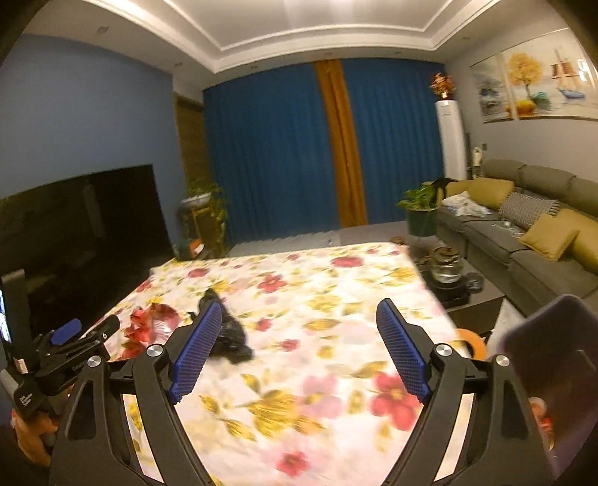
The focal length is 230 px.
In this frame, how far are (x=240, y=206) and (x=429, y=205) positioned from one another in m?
2.576

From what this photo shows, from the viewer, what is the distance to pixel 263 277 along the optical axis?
0.553m

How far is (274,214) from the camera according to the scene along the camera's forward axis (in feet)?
10.425

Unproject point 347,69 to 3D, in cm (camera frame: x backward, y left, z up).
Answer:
(-243.0, -69.8, 239.2)

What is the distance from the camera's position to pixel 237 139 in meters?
2.897

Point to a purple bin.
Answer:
[553,373]

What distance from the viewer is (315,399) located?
22.4cm

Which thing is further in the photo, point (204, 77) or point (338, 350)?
point (204, 77)

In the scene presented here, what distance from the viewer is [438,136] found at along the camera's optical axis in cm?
254.4

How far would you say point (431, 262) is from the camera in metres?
0.825

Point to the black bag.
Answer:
(230, 332)

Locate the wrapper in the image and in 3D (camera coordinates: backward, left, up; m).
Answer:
(149, 321), at (-0.310, 0.242, -0.126)

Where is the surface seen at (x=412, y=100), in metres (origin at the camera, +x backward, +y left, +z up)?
(-2.443, -1.610, 2.006)

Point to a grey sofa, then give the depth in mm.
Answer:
(495, 240), 1193 mm

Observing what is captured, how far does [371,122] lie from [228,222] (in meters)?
2.456

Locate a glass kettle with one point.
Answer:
(448,265)

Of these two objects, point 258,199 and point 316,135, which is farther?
point 258,199

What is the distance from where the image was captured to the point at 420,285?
400mm

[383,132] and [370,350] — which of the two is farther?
[383,132]

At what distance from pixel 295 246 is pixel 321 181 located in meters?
0.931

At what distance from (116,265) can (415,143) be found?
11.484ft

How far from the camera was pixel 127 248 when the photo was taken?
125.9 centimetres
